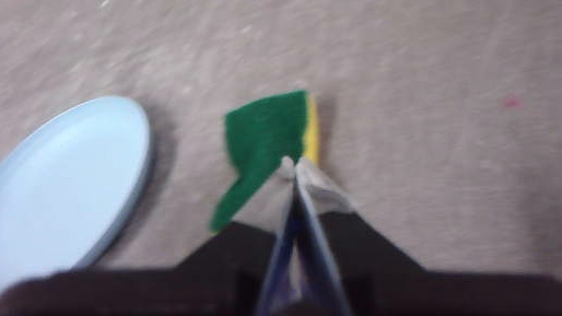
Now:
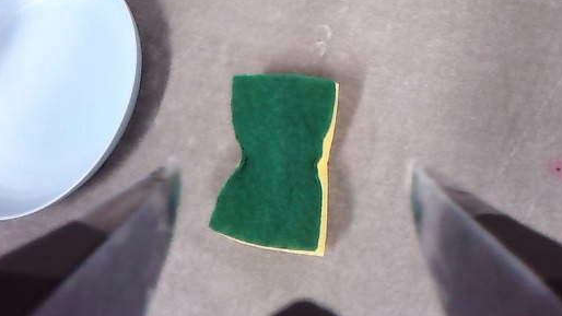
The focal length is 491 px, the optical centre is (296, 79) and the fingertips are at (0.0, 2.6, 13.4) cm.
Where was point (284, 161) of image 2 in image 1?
[271, 153]
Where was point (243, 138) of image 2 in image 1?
[234, 149]
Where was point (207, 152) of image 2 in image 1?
[208, 200]
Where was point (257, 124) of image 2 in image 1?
[245, 135]
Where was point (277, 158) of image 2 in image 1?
[263, 151]
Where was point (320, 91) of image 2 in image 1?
[296, 99]
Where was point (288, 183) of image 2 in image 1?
[274, 169]
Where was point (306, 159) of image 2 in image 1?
[290, 150]
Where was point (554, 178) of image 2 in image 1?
[510, 111]
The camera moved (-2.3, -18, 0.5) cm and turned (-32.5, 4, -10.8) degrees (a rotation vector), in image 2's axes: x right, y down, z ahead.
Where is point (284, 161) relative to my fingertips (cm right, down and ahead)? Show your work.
In image 1: (271, 153)
Lens distortion: small
Without the rotation = (271, 153) rotated by (32.5, -4, 10.8) degrees = (246, -148)
Shift in y = -148 - 161 = -309 px
Pixels from centre = -148 - 79 = -227 px
Depth = (focal length * move down - pixels from centre * move ahead) / shift = (491 * (-18) - (-227) * 0.5) / (-309) = (-8838 - (-113.5)) / (-309) = -8724.5 / (-309) = 28.2 cm
Right of the camera = (x - centre x) * depth / focal length = (284 - 296) * 28.2 / 491 = -0.7 cm
Down from the camera = (y - centre y) * depth / focal length = (161 - 79) * 28.2 / 491 = 4.7 cm
From the fingertips = (right, down, depth) - fingertips = (-0.7, 4.7, 28.2) - (0.0, 2.6, 13.4) = (-0.7, 2.1, 14.8) cm
Would the fingertips close on that exact spot? no
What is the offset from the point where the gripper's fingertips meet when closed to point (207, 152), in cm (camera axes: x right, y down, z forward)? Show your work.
In image 1: (208, 200)
Lens distortion: small
Without the rotation = (208, 200) rotated by (32.5, -4, 10.8) degrees = (173, -109)
Shift in y = -109 - 152 = -261 px
Pixels from centre = -109 - 79 = -188 px
Depth = (focal length * move down - pixels from centre * move ahead) / shift = (491 * (-18) - (-188) * 0.5) / (-261) = (-8838 - (-94)) / (-261) = -8744 / (-261) = 33.5 cm
Right of the camera = (x - centre x) * depth / focal length = (207 - 296) * 33.5 / 491 = -6.1 cm
Down from the camera = (y - centre y) * depth / focal length = (152 - 79) * 33.5 / 491 = 5.0 cm
From the fingertips = (right, down, depth) - fingertips = (-6.1, 5.0, 33.5) - (0.0, 2.6, 13.4) = (-6.1, 2.4, 20.1) cm
Would the fingertips close on that exact spot? no
